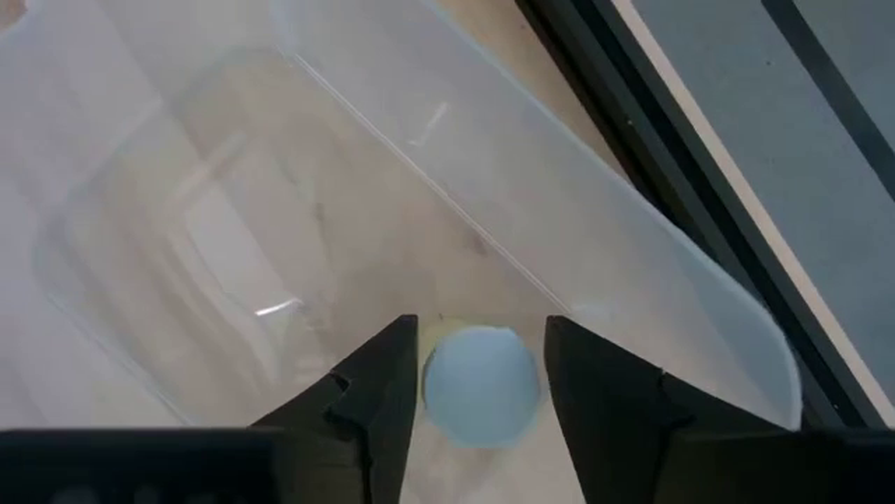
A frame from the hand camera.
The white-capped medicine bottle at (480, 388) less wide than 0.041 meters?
Yes.
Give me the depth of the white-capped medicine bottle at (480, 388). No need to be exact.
9 centimeters.
